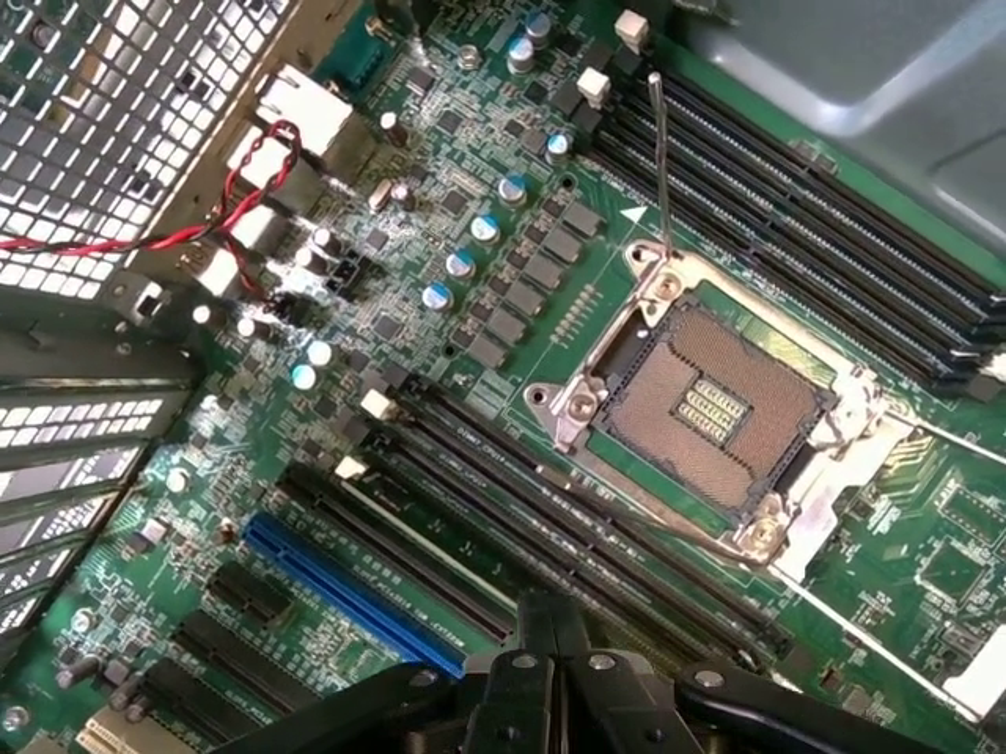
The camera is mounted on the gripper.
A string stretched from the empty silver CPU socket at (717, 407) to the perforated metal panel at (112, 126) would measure 7.2 inches.
